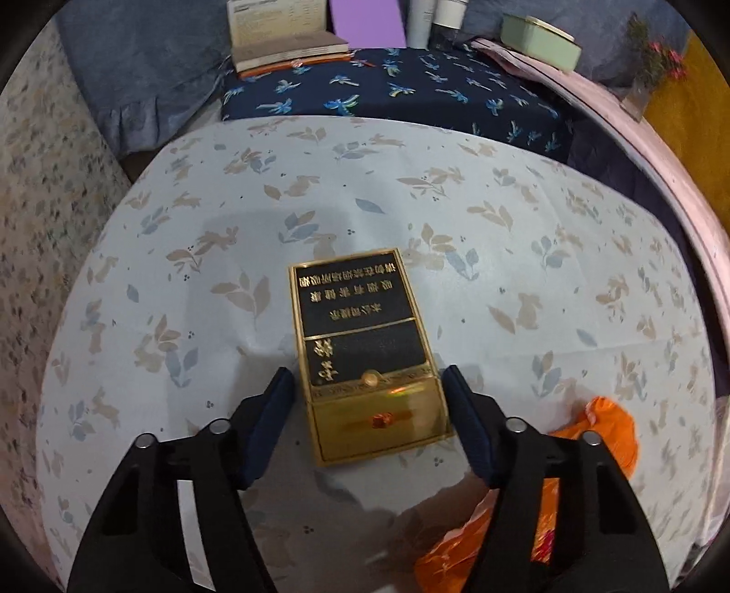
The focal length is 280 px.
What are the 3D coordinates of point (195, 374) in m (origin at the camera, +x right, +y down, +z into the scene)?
(-0.084, 0.038, 0.116)

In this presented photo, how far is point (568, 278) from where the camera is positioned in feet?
0.499

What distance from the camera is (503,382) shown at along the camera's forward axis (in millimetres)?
122

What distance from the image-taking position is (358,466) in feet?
0.336

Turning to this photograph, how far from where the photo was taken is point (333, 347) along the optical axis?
11.5 cm

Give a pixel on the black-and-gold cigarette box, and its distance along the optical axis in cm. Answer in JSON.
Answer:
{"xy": [365, 351], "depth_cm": 11.4}

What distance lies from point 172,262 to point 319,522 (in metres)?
0.166

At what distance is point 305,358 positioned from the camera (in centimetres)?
11.2

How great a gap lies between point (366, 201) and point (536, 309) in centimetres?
12.2

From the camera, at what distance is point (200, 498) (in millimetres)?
44

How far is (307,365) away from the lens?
0.111 m

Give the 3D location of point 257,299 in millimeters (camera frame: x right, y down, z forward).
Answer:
(-56, 1, 137)

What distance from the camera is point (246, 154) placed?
0.197 m

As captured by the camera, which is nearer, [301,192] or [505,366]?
[505,366]

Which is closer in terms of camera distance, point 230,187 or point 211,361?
point 211,361

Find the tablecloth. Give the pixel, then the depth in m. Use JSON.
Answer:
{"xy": [182, 283], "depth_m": 0.139}

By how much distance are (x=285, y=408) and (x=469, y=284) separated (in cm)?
11.1

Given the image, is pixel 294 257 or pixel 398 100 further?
pixel 398 100
